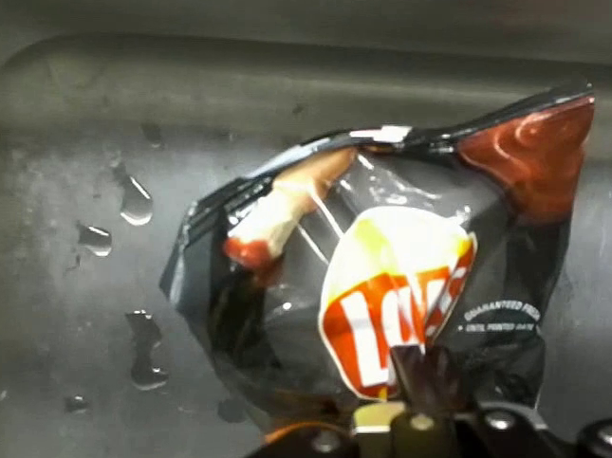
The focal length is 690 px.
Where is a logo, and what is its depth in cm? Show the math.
Location: (406, 250)
Edges: (343, 380), (427, 212)
Size in pixels = √((427 - 343)² + (380 - 212)²) = 188 px
Actual size ≈ 4.5 cm
Depth = focal length · actual size / size in pixels = 690 · 4.5 / 188 = 16.5 cm
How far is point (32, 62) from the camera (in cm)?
24.0
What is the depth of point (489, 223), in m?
0.167
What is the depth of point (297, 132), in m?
0.251
